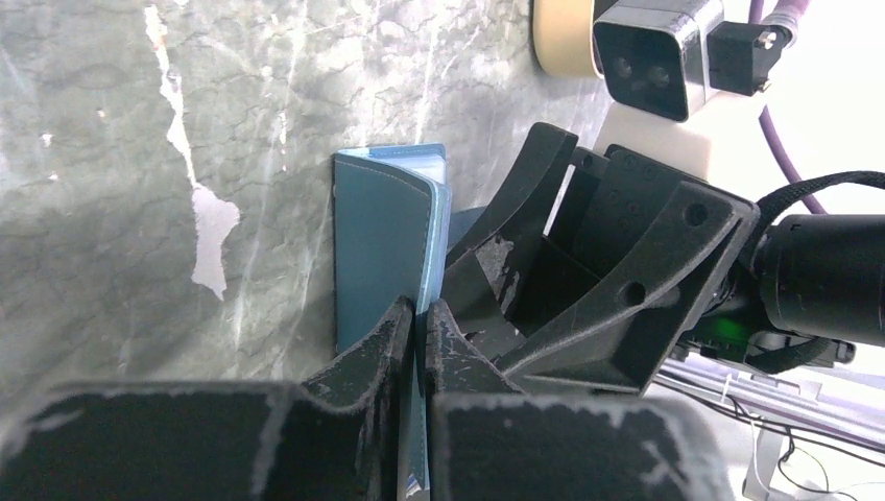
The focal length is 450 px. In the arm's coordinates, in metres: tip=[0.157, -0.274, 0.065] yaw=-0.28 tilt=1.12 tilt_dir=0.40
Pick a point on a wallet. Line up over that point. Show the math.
Wallet: pixel (391, 190)
Where the gripper would land: (299, 272)
Gap right in the image ≈ 0.004 m
Gap up in the image ≈ 0.037 m
Image right, in the arm's axes = (cos(yaw), sin(yaw)) = (cos(-0.28), sin(-0.28)) = (0.961, -0.276)
Image up, in the arm's axes = (-sin(yaw), cos(yaw)) = (0.276, 0.961)
Move = gap right × image right + gap up × image up = 0.004 × (0.961, -0.276) + 0.037 × (0.276, 0.961) = (0.014, 0.034) m
Goal = tip + move = (0.157, -0.274) + (0.014, 0.034) = (0.171, -0.240) m
Length of the move = √(0.014² + 0.034²) = 0.037 m
Lined up before the move (within 0.02 m)? 0.037 ≥ 0.02, so no
